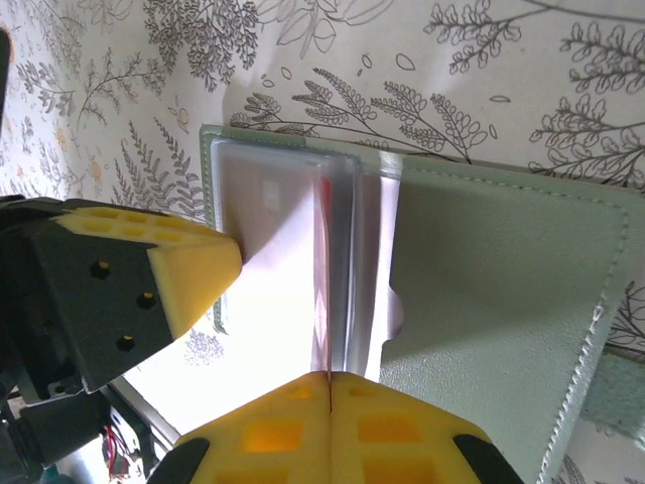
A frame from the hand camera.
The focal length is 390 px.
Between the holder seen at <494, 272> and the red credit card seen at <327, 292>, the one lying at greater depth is the red credit card.
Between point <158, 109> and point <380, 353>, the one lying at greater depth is point <158, 109>.
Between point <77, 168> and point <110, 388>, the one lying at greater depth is point <110, 388>.
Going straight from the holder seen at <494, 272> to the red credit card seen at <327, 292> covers 6 cm.
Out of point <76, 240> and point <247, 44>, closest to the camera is point <76, 240>.
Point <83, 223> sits 13 cm from the camera.
